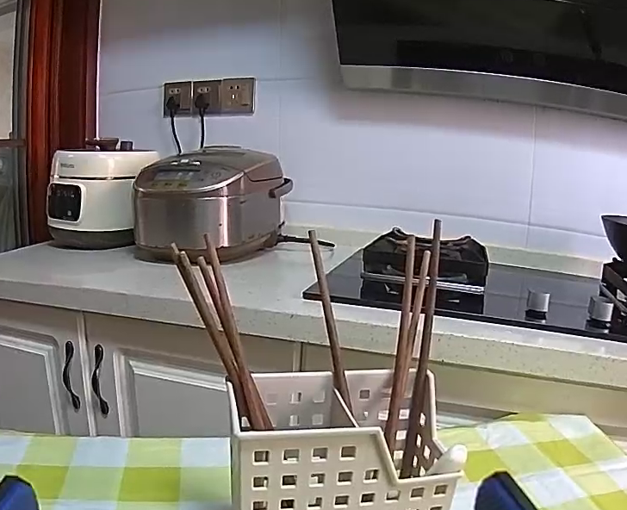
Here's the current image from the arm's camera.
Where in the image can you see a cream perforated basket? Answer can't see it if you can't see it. (338,506)
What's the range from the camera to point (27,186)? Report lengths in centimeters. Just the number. 133.2
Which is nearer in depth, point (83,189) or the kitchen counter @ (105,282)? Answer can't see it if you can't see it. kitchen counter @ (105,282)
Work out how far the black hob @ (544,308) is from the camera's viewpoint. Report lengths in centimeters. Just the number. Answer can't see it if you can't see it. 70.9
